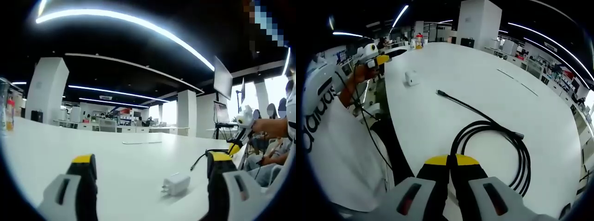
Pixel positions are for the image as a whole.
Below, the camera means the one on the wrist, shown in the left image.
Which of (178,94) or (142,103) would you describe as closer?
(178,94)

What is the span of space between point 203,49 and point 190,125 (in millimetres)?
3586

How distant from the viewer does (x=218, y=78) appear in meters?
0.760

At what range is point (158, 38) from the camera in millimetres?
2012

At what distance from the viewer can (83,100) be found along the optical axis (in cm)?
550.8

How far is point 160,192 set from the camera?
0.465 ft

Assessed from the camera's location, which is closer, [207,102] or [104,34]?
[104,34]

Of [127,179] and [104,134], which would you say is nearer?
[127,179]

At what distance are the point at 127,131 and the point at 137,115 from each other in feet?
11.232

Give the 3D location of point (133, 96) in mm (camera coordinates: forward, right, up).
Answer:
(6057, -1050, 877)

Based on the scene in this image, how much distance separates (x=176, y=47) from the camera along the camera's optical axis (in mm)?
2308

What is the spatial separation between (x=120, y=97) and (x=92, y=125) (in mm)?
4204

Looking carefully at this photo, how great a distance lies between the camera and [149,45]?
226.1 centimetres

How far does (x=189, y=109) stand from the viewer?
4.619 meters

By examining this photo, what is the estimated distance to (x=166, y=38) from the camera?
1.983 meters

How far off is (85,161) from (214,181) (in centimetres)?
12.2

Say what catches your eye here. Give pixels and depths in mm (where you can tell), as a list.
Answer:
- adapter [176, 184]: 129 mm
- white table [69, 147]

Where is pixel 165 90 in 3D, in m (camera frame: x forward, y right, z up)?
(5.453, 0.872, 1.083)
